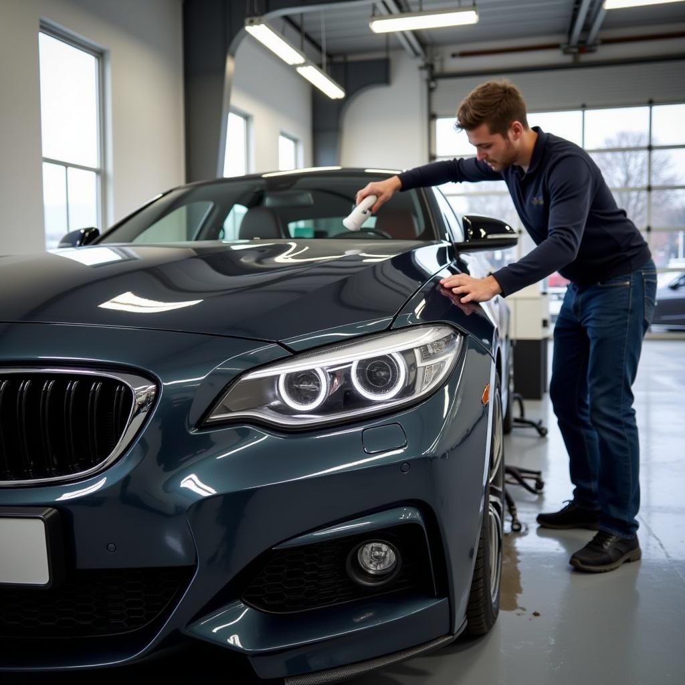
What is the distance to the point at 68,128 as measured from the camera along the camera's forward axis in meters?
7.07

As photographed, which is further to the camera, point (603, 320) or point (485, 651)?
point (603, 320)

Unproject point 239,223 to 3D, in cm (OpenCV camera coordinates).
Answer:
(-31, -36, 225)

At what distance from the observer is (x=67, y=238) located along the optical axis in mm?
2279

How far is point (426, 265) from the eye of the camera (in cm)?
146

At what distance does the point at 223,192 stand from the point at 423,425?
5.35 ft

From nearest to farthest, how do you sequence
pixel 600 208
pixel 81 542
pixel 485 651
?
pixel 81 542 < pixel 485 651 < pixel 600 208

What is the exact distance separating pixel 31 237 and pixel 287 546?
6041 millimetres

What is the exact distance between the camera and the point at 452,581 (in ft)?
3.67

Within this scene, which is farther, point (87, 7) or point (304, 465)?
point (87, 7)

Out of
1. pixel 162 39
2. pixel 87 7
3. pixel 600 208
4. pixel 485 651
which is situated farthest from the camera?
pixel 162 39

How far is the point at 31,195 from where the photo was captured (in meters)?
6.34

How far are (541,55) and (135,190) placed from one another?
7531mm

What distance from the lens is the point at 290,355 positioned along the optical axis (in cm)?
109

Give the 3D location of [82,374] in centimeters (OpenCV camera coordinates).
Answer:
(-37, 5, 105)

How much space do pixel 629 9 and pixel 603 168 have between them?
240cm

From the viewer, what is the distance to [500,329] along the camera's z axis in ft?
6.75

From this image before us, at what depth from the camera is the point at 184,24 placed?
885cm

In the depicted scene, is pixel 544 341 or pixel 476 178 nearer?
pixel 476 178

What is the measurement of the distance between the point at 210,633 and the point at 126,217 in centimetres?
172

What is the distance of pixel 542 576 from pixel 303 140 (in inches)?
454

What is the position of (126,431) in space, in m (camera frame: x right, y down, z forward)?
(-0.30, 0.12, 1.02)

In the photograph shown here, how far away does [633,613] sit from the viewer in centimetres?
173
